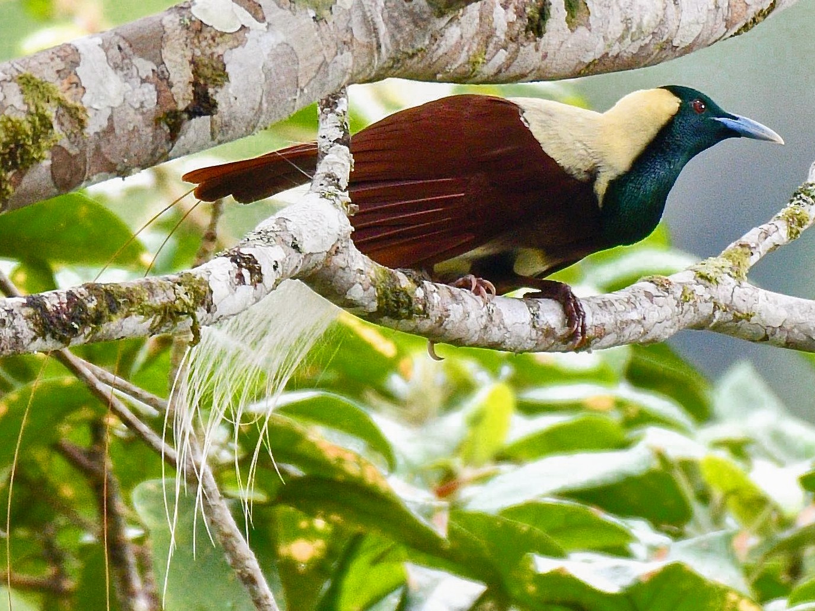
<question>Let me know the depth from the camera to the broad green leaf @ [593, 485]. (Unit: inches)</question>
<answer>39 in</answer>
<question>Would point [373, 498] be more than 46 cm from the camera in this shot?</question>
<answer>yes</answer>
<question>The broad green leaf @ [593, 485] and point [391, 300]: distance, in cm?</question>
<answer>29 cm</answer>
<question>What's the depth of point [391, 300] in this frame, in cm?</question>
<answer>77 cm</answer>
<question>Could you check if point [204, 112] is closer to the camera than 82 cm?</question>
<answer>yes</answer>
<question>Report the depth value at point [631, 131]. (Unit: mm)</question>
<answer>1009 mm</answer>
